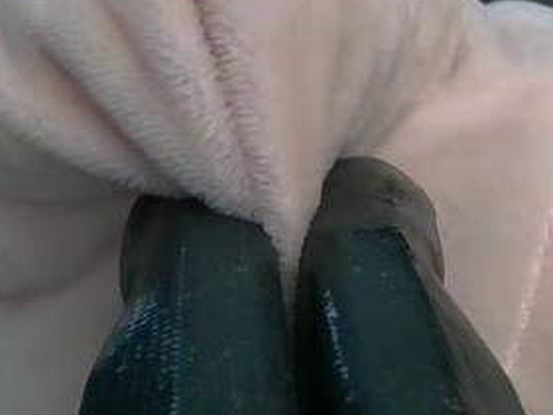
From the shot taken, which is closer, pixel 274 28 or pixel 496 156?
pixel 274 28

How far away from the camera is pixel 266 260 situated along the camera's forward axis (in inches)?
2.72

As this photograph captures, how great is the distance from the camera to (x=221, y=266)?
6.7 cm

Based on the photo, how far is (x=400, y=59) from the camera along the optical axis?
0.105 metres

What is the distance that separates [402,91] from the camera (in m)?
0.113

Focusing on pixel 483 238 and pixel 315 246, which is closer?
pixel 315 246

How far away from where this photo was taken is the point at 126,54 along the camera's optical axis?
0.077 m

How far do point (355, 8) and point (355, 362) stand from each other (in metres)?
0.040

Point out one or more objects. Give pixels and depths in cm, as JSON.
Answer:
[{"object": "plush", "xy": [209, 48], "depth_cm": 7.6}]

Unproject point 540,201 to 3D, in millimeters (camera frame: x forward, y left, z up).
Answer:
(117, -38, 1)

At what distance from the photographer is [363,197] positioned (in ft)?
0.266

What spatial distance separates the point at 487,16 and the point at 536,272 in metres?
0.052

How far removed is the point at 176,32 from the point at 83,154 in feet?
0.057

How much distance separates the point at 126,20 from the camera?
7.6 centimetres

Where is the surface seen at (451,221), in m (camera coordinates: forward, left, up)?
(0.115, -0.025, -0.002)

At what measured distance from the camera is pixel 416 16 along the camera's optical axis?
10.8 centimetres

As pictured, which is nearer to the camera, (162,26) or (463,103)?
(162,26)

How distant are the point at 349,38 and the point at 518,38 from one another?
67 mm
